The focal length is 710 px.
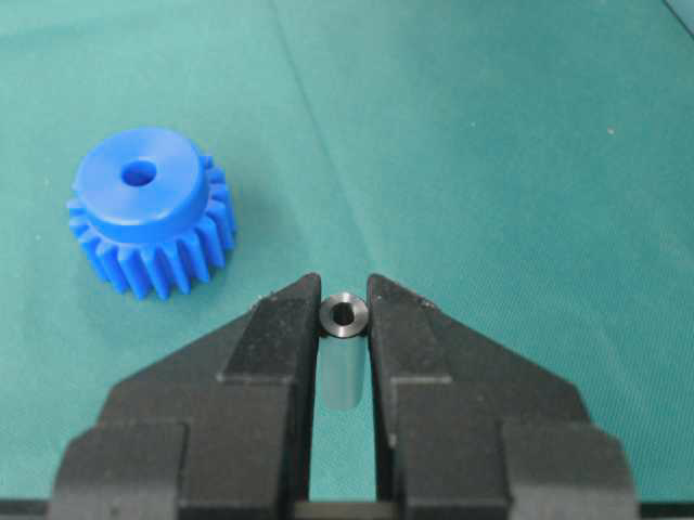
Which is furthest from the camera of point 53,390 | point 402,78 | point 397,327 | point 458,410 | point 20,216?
point 402,78

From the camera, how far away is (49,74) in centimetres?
36.8

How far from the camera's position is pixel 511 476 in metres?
0.078

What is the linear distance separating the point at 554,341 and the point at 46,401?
7.90 inches

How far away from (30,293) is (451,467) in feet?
0.855

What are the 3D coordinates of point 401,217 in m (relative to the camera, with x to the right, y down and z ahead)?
(0.027, -0.024, 0.318)

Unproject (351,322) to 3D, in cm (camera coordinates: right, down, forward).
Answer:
(0.2, 1.1, 14.5)

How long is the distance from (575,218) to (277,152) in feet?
0.466

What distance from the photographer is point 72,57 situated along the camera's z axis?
1.229 feet

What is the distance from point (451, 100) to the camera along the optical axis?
35.8 cm

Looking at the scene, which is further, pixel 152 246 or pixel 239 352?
pixel 152 246

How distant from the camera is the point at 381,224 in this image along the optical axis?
1.036 ft

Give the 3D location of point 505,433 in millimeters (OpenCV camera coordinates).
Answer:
(19, 19, 83)

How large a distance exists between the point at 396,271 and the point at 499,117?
10.6 centimetres

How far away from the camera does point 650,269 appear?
30.3 centimetres

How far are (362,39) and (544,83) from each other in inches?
3.93

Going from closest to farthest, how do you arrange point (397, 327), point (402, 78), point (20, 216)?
1. point (397, 327)
2. point (20, 216)
3. point (402, 78)

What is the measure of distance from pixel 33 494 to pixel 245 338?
7.18 inches

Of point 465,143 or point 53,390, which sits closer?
point 53,390

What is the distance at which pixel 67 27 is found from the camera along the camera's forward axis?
388mm

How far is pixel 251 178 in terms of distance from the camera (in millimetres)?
330

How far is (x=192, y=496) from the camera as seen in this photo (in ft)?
0.255

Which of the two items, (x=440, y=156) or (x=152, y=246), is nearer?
(x=152, y=246)
